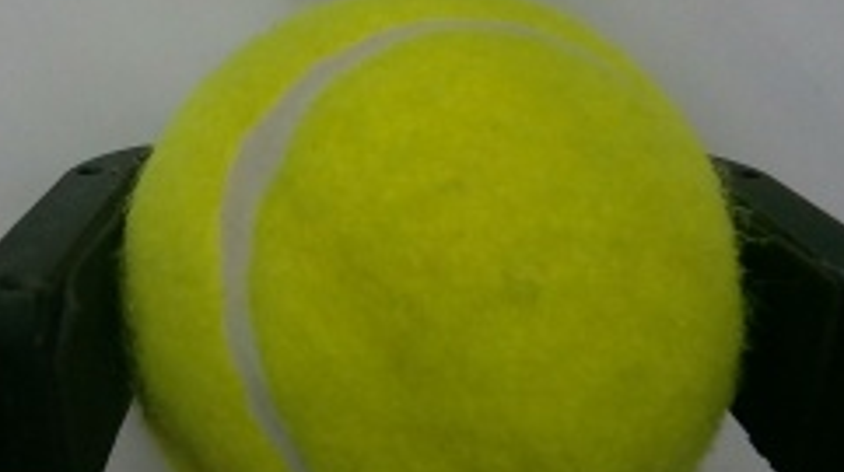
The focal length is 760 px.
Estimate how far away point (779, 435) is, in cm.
7.5
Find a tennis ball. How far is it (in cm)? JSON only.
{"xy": [436, 312], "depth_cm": 5.9}
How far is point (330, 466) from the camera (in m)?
0.061
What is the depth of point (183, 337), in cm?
6.6
